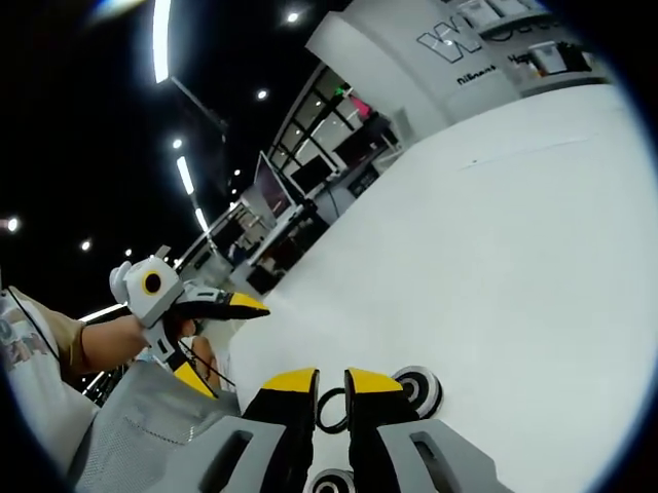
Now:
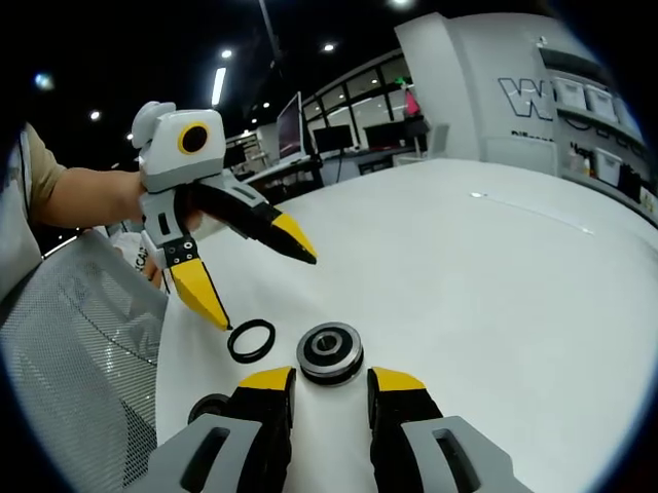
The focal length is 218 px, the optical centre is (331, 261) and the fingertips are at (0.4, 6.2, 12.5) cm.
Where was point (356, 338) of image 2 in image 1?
[429, 376]
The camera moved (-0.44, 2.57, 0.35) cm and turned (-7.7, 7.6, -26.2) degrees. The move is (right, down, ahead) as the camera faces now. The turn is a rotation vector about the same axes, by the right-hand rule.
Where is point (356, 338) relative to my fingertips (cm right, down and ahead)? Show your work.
Same point in image 1: (429, 376)
Lens distortion: too large to triangulate
Estimated depth ≈ 13.1 cm
Right of the camera ≈ 1.6 cm
Down from the camera ≈ 4.9 cm
Offset = (right, down, depth) - fingertips = (1.6, 4.9, 13.1) - (0.4, 6.2, 12.5) = (1.2, -1.3, 0.6) cm
If I closed now, would that point be between the fingertips? maybe
